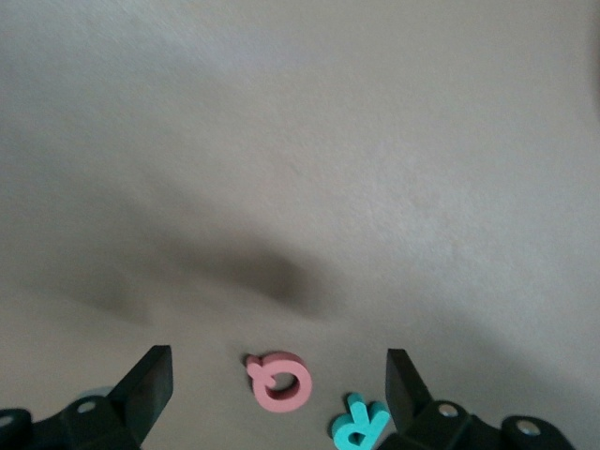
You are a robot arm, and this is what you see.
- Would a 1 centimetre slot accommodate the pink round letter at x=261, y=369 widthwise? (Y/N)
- N
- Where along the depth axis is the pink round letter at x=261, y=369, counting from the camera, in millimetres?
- Estimated at 193 millimetres.
